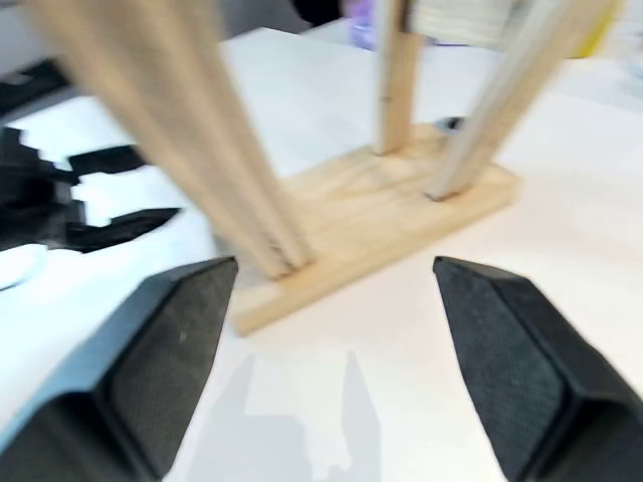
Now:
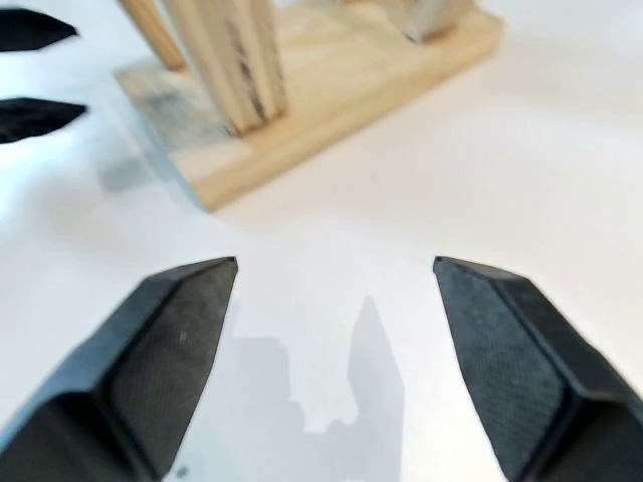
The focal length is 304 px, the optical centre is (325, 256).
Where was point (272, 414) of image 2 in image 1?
out of view
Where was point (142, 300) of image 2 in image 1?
on the gripper
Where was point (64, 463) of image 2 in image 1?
on the gripper
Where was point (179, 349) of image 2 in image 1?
on the gripper
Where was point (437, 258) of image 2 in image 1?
on the gripper
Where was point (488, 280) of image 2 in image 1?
on the gripper
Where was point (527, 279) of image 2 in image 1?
on the gripper
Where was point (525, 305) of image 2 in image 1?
on the gripper
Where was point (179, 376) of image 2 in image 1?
on the gripper
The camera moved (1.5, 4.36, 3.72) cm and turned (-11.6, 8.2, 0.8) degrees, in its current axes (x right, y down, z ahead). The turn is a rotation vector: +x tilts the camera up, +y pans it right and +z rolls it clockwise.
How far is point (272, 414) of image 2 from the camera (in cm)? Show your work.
Match in image 1: out of view, so can't triangulate
Depth by eye ≈ 12.1 cm
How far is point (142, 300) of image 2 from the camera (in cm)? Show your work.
Match in image 1: it moves with the camera, so can't triangulate
Depth by eye ≈ 6.3 cm
